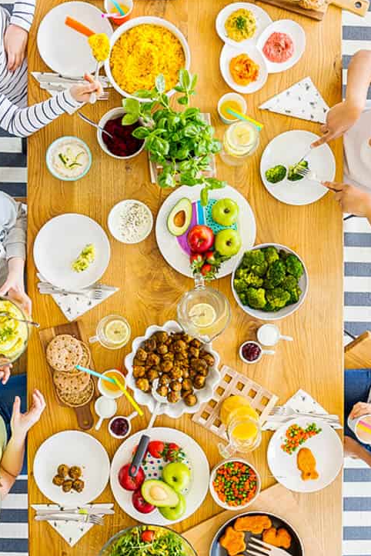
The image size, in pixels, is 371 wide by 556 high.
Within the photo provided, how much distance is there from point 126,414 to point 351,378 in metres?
0.93

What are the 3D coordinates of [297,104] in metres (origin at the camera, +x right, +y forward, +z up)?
(0.39, 2.13, 0.61)

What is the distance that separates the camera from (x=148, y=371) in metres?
2.02

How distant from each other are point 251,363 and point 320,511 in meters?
0.55

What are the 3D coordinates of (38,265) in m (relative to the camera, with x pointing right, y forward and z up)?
(-0.50, 2.07, 0.04)

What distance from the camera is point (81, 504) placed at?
2.06 m

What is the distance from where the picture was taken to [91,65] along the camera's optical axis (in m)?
2.11

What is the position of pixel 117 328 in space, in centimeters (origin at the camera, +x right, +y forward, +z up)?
(-23, 207, -17)

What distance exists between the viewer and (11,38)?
2197mm

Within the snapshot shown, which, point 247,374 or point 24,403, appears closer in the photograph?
point 247,374

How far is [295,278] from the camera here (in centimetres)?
202

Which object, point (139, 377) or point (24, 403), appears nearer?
point (139, 377)

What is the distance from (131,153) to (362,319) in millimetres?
1626

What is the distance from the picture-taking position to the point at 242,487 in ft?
6.68

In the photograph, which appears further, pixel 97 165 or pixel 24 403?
pixel 24 403

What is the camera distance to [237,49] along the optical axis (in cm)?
211

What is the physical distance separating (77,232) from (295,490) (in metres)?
1.15

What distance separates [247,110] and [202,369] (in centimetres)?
91

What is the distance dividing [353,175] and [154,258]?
2.84 feet

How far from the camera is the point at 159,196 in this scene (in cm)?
210

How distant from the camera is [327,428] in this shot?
82.1 inches
